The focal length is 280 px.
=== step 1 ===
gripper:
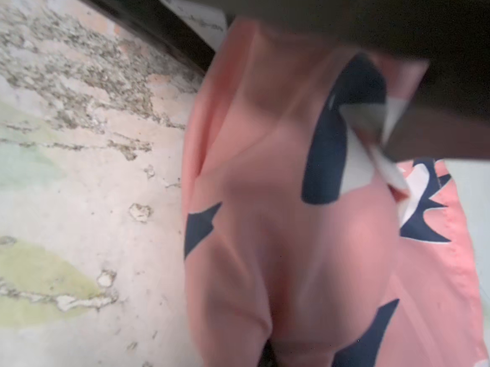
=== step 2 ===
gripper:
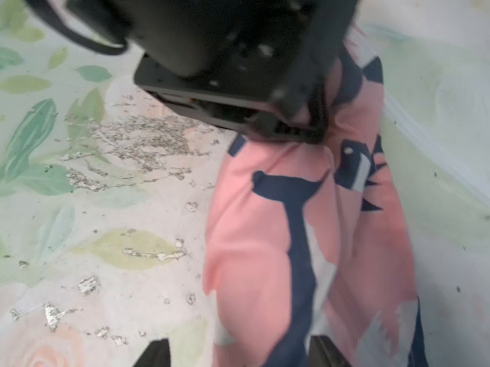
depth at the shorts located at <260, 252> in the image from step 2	13.0 cm
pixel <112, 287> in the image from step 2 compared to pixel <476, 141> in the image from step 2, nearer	Pixel <112, 287> in the image from step 2
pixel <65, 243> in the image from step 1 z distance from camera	9.5 cm
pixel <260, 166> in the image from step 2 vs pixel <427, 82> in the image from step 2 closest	Pixel <260, 166> in the image from step 2
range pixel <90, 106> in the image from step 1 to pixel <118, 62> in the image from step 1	2.4 cm
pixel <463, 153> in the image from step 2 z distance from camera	25.1 cm
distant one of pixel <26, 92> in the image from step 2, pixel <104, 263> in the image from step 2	Pixel <26, 92> in the image from step 2
